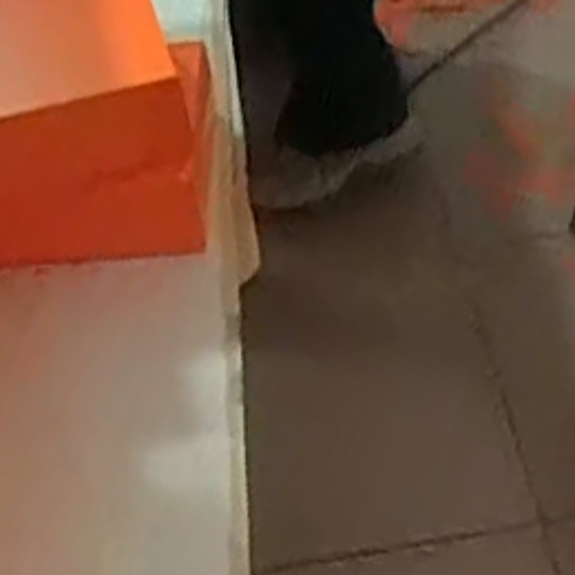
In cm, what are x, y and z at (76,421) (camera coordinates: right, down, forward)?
(-9.3, 5.9, 56.0)

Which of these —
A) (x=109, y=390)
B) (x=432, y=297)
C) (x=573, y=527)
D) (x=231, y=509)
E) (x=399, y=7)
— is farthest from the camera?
(x=399, y=7)

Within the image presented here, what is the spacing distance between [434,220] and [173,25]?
73.1 centimetres

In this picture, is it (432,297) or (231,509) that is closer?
(231,509)

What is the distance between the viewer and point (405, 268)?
1.376 metres

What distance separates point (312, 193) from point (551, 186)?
1.017 ft

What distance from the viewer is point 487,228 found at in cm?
147.1

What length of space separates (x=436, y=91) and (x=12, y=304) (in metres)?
0.995

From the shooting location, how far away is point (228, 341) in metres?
0.579

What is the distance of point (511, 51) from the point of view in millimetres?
1628

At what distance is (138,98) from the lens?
55.2cm

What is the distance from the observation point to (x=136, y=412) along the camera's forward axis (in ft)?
1.842

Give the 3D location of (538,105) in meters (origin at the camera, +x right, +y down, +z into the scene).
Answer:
(0.342, -0.249, 1.681)

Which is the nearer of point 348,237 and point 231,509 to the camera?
point 231,509

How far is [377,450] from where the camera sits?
1.297 meters

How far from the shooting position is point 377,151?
4.736 ft

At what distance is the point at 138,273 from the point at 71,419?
3.31 inches

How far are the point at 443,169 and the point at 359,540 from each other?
44.0 cm

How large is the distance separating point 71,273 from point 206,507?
0.504ft

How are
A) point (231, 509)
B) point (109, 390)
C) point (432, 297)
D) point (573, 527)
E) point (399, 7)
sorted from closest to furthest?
point (231, 509), point (109, 390), point (573, 527), point (432, 297), point (399, 7)

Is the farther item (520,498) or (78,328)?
(520,498)

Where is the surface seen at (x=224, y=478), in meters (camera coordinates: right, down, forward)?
(-0.026, 0.079, 0.524)

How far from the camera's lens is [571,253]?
143.9 cm
